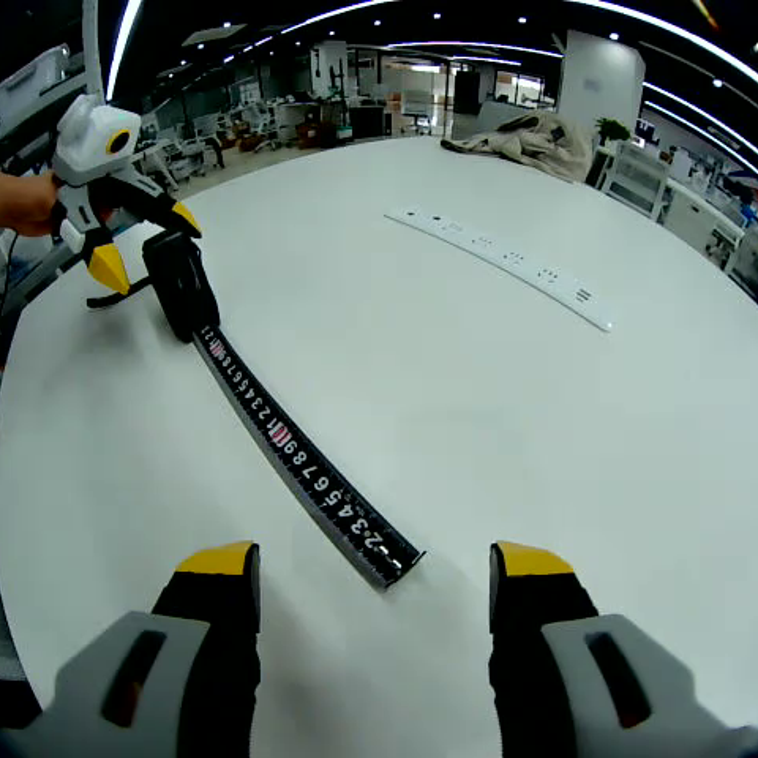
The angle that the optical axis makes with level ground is 51°.
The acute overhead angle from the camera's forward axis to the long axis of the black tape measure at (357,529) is 42°.
